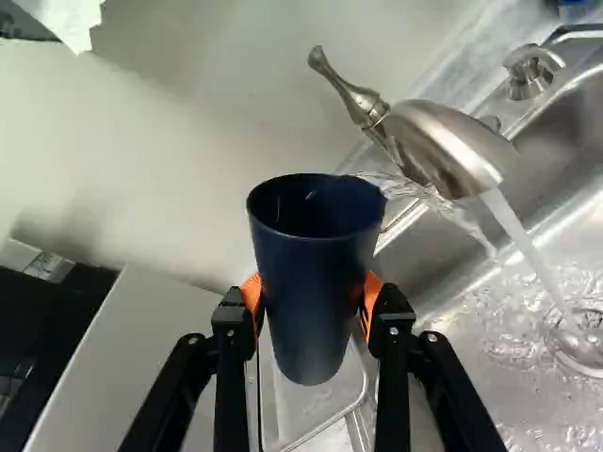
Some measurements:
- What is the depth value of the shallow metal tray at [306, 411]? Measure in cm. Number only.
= 36.3
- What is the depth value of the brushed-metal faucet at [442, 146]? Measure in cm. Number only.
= 15.7
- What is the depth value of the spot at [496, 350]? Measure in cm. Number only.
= 38.5
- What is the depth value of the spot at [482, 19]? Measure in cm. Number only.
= 34.8
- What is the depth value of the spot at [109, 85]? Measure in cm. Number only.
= 32.2
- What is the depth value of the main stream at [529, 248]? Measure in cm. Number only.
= 18.9
